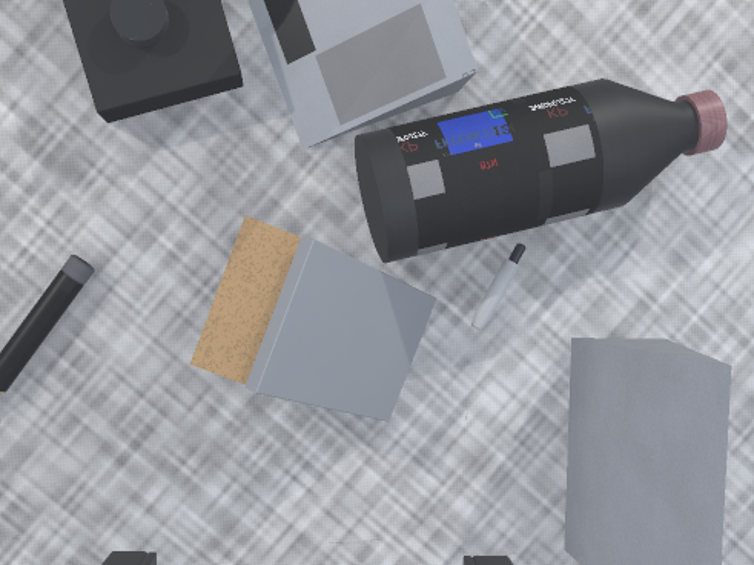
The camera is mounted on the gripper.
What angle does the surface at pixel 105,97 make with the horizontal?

0 degrees.

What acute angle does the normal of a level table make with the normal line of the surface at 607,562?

90 degrees.

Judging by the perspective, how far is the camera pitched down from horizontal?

82 degrees.

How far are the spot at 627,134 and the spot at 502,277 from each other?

95 millimeters.

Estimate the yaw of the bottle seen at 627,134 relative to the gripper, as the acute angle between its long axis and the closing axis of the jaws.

14 degrees.

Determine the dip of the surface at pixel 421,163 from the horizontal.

16 degrees.

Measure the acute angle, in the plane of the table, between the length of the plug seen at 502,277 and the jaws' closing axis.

62 degrees.

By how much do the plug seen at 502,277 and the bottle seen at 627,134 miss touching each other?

14 millimeters.

